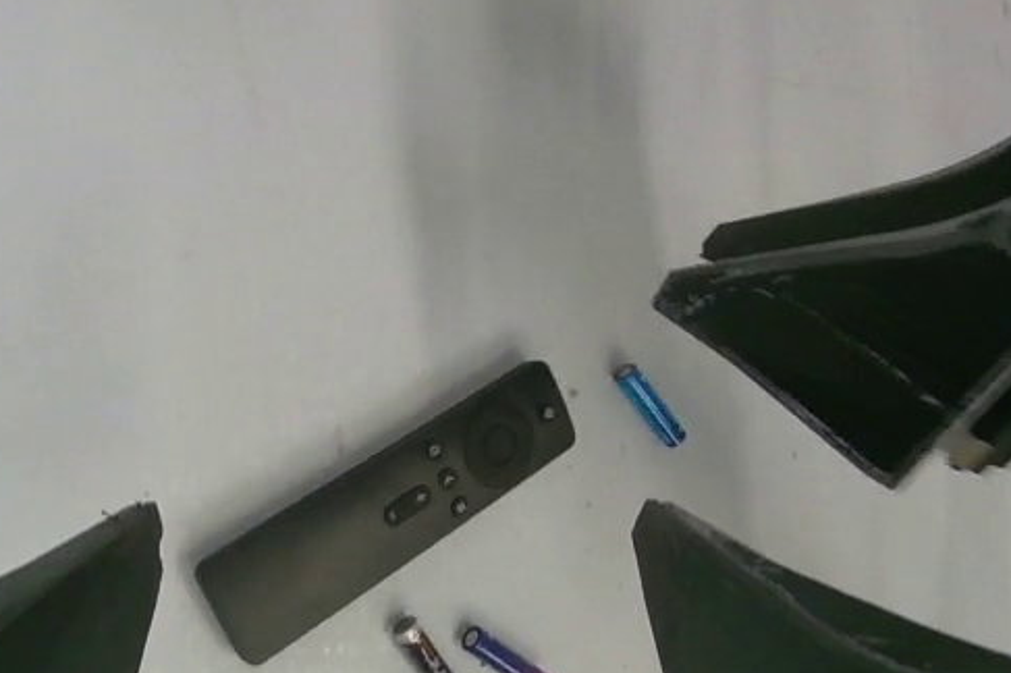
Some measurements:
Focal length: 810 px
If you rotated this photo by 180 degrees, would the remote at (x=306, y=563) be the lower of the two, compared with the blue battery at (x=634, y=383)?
no
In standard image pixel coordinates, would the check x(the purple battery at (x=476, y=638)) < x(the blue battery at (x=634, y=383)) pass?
yes
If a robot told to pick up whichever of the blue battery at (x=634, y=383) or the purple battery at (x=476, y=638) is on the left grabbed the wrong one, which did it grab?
the blue battery
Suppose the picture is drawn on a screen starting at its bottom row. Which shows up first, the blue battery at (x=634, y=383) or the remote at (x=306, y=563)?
the remote
